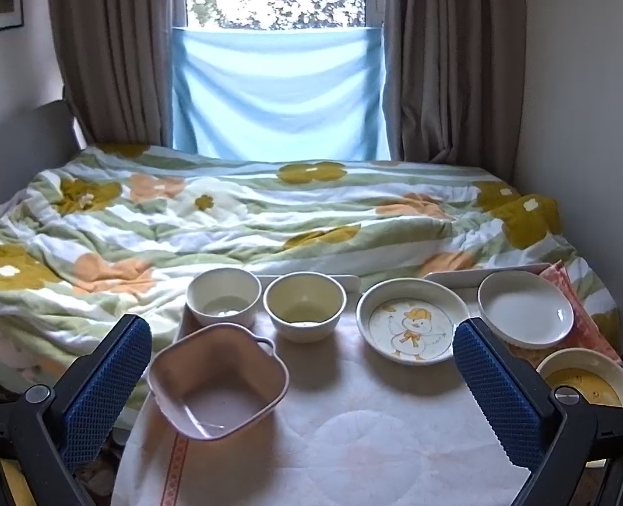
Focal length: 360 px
Operator: Not the pixel distance, the real one: how far is the spot at pixel column 513, row 405 from the spot at pixel column 189, row 503?
Robot: 37.6 cm
Operator: Range to the spot at pixel column 59, row 338?
Robot: 60.4 cm
Operator: What is the distance between the camera and the spot at pixel column 189, row 503?
Robot: 30.5 cm
Operator: Tell me if the spot at pixel column 8, row 287 is farther away than the spot at pixel column 430, row 33. (Y/N)
Robot: N
Operator: In this picture, how far from the camera is the spot at pixel column 24, row 240?
Robot: 83.4 cm
Operator: Could you tell me how far apart the spot at pixel column 59, row 338 and the spot at pixel column 430, row 33 really are?
Robot: 160.8 cm
Operator: How far away from the viewer does the spot at pixel column 513, row 405 sit?
Robot: 7.6 cm
